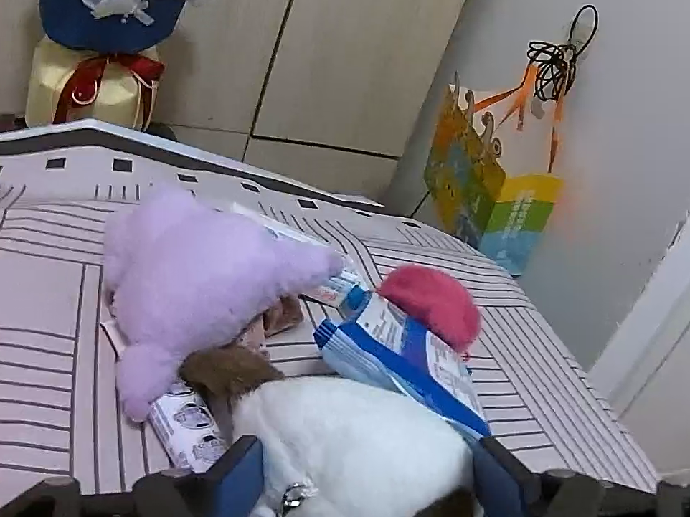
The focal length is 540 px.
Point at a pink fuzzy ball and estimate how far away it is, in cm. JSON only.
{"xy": [431, 296], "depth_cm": 30.4}
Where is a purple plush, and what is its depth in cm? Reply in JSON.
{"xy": [188, 273], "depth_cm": 20.8}
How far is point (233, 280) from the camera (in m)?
0.212
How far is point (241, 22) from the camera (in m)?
0.805
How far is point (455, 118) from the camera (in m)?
0.782
